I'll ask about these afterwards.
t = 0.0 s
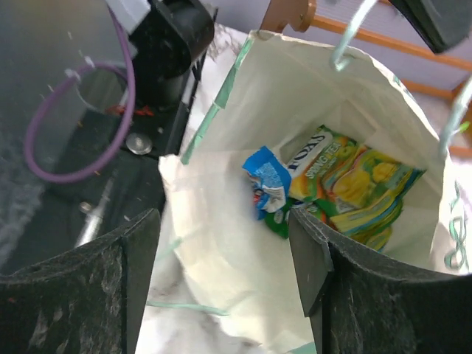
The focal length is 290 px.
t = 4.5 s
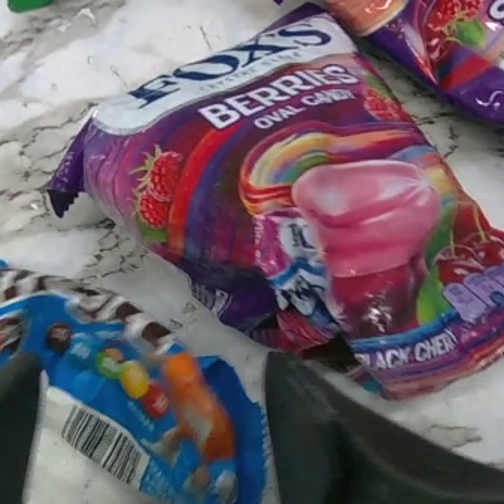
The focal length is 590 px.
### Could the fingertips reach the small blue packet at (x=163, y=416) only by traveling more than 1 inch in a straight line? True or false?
false

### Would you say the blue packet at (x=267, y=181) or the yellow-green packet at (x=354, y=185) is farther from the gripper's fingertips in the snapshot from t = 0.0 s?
the yellow-green packet

